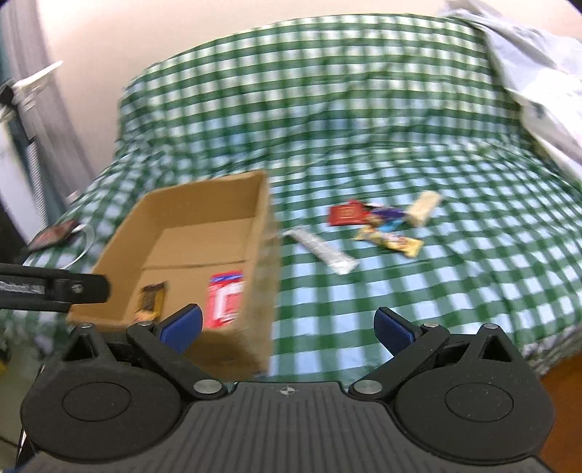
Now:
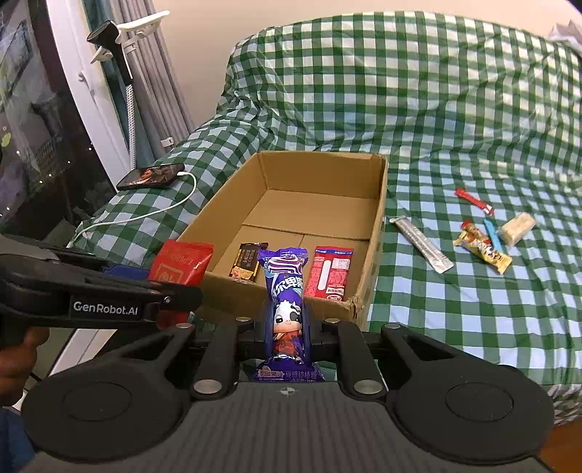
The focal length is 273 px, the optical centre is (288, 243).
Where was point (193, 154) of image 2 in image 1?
[89, 206]
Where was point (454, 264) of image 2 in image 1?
[359, 261]
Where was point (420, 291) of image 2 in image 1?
[324, 297]
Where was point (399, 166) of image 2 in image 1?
[291, 176]
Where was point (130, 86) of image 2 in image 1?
[33, 144]
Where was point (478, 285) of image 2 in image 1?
[388, 276]
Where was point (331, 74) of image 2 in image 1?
[214, 99]
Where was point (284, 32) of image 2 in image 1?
[166, 66]
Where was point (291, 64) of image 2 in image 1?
[175, 98]
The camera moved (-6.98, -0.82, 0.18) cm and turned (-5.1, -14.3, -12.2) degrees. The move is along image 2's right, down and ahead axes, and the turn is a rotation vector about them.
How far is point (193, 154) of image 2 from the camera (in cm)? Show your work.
Match in image 1: (89, 206)
Lens distortion: too large to triangulate
Depth by eye ≈ 58.8 cm
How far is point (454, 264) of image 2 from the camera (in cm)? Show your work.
Match in image 1: (359, 261)
Lens distortion: too large to triangulate
Depth by eye ≈ 41.9 cm
